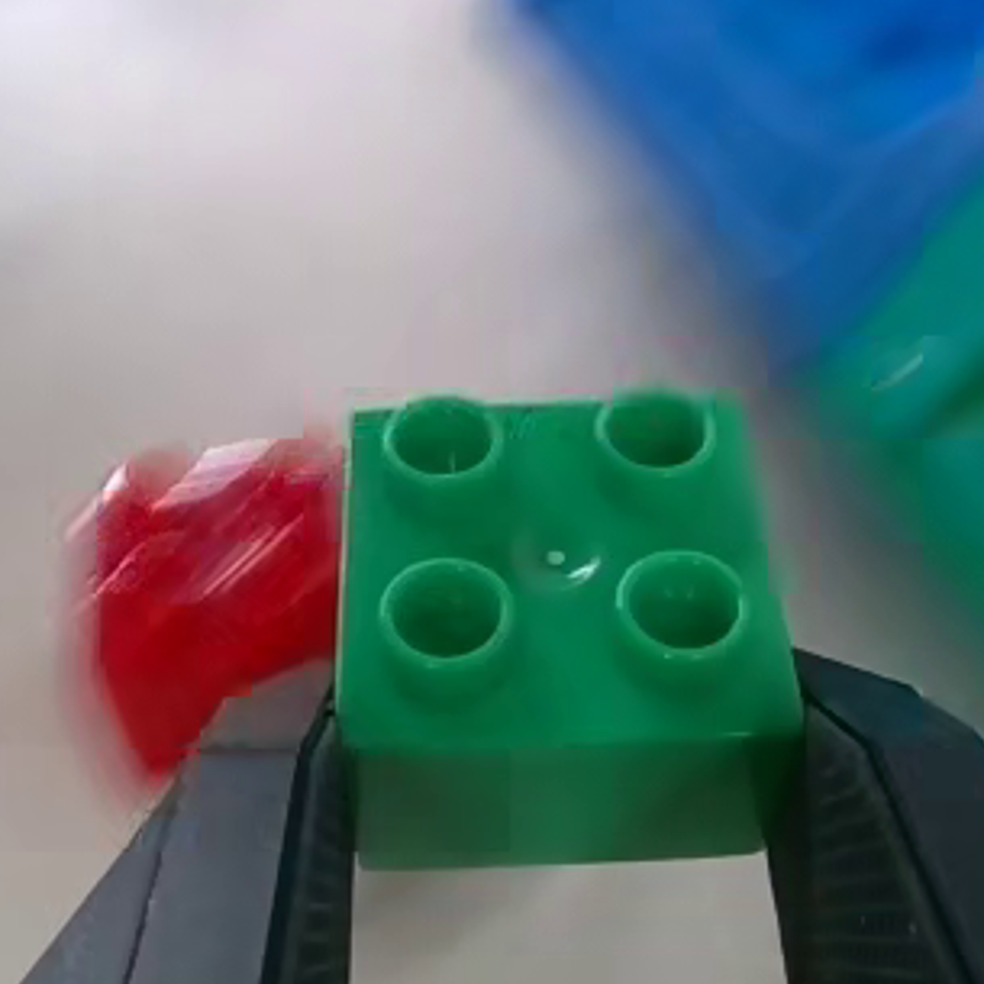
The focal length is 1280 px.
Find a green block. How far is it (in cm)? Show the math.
Pixel: (566, 624)
Opposite edges: (556, 402), (575, 863)
Size in the image = √((575 - 556)² + (863 - 402)²) = 461 px
True size ≈ 3.5 cm
Depth = focal length × true size / size in the image = 1280 × 3.5 / 461 = 9.7 cm
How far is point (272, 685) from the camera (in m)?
0.090
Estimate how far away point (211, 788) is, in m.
0.076
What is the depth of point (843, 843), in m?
0.076
